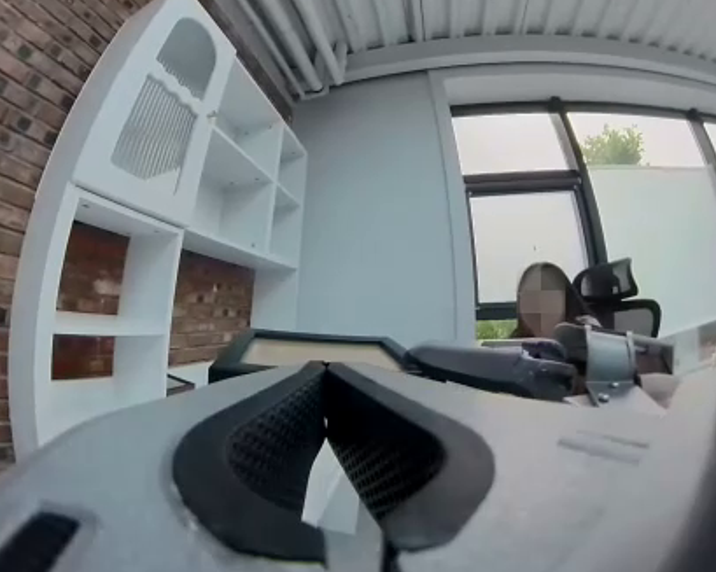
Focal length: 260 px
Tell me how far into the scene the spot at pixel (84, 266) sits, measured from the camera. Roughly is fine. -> Depth: 20 inches.
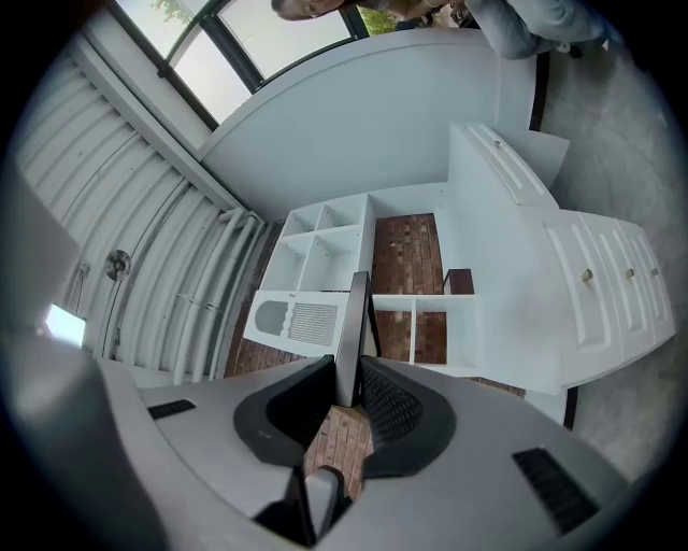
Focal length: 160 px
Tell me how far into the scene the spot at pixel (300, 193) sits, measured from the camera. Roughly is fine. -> Depth: 54 inches.
